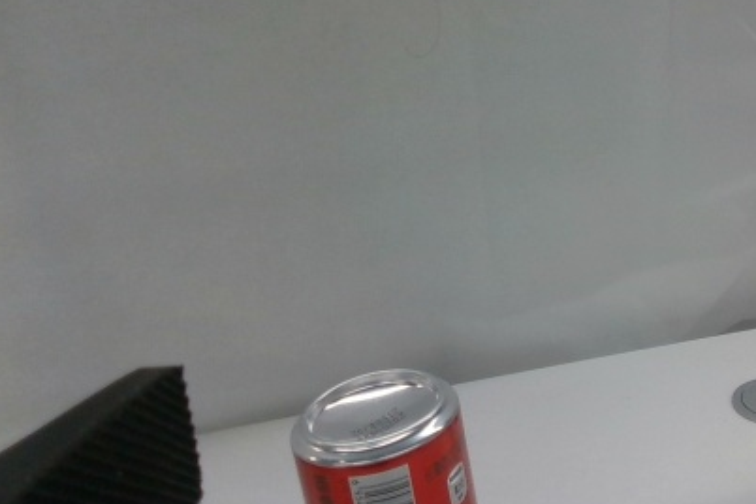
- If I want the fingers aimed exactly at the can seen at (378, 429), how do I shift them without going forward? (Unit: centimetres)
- left: 5.1 cm; down: 9.3 cm
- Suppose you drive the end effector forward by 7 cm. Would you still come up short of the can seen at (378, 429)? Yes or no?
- yes
